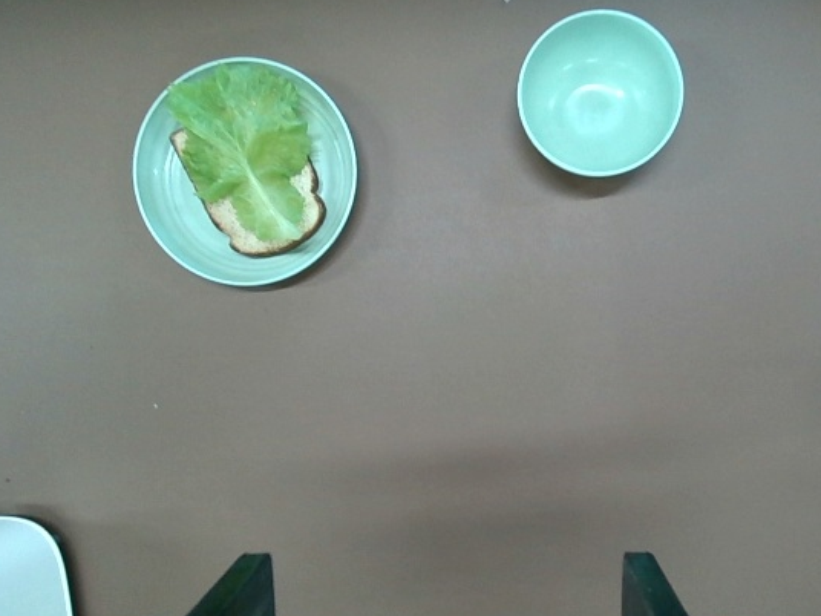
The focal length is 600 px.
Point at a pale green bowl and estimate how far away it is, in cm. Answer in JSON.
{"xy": [599, 89], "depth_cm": 51.9}
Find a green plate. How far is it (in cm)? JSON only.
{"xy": [170, 209], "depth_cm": 53.1}
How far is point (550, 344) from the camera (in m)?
0.544
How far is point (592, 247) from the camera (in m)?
0.540
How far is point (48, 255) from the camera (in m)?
0.551
